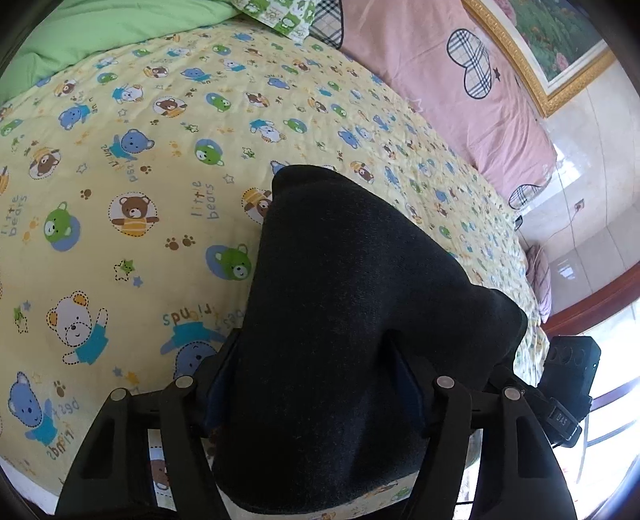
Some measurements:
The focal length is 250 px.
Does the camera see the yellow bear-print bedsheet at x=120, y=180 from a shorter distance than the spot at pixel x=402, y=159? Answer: Yep
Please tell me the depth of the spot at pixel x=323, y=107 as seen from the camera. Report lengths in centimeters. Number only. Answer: 29
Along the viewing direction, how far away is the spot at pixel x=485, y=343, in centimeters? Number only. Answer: 11
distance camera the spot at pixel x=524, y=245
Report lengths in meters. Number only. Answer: 1.35
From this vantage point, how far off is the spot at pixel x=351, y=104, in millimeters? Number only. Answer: 344
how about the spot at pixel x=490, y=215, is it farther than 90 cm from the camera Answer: Nope
